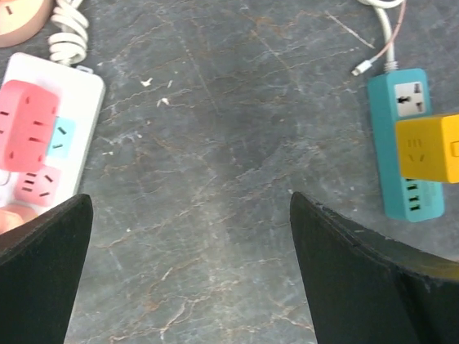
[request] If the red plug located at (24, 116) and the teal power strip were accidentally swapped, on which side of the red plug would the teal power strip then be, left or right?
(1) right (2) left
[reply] 2
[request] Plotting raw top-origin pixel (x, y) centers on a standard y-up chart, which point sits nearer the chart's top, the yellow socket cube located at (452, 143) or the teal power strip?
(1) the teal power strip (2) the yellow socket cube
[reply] 2
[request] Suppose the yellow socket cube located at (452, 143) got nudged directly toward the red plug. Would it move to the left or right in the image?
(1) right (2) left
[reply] 2
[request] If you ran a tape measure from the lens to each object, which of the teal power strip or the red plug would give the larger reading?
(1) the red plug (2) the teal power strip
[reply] 2
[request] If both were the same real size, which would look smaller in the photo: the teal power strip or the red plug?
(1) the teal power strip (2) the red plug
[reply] 1
